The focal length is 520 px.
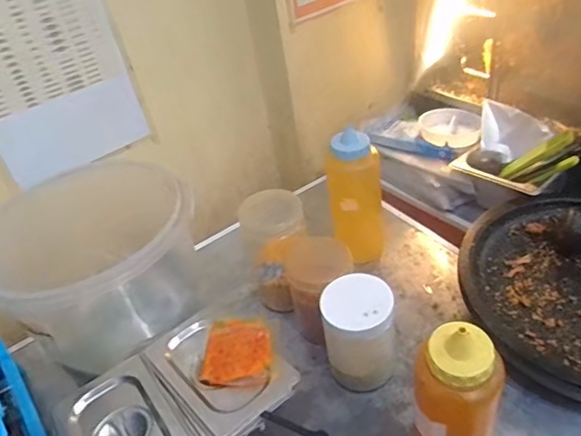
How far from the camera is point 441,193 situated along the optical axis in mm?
909

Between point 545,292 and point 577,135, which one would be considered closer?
point 545,292

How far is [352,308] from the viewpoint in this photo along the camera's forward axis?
62.3cm

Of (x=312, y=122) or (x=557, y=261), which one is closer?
(x=557, y=261)

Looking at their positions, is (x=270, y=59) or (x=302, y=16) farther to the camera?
(x=270, y=59)

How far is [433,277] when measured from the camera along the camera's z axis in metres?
0.808

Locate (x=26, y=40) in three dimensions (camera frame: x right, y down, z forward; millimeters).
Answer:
(-349, -239, 733)

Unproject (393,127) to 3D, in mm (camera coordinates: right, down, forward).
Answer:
(214, -188, 1041)

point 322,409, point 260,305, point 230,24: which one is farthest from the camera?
point 230,24

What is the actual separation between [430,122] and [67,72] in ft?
2.235

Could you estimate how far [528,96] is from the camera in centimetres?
95.8

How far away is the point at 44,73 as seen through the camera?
0.762 m

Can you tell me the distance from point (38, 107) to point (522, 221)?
745mm

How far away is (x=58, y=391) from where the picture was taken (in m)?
0.777

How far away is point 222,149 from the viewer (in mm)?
1042

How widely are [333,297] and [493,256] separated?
0.282 m

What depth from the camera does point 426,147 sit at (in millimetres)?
971

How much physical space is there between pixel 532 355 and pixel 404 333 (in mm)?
187

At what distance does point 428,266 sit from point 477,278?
119 mm

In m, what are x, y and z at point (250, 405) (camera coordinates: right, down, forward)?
(-0.042, 0.206, 0.589)

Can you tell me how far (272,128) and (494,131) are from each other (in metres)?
0.435

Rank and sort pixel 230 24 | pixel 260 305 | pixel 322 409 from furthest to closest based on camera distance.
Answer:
pixel 230 24
pixel 260 305
pixel 322 409

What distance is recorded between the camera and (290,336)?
30.23 inches
